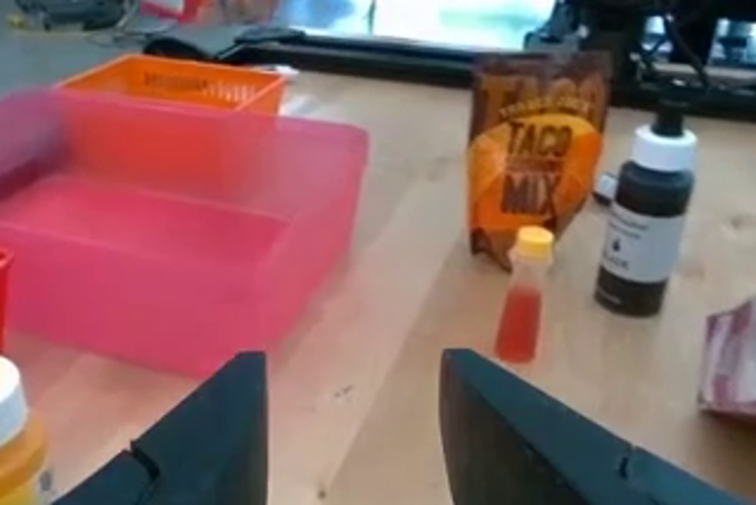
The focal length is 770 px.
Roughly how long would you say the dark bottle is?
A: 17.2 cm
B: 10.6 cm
B
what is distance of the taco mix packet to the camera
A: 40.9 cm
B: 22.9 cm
A
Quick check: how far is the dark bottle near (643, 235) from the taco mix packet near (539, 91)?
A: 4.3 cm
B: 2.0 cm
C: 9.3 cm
C
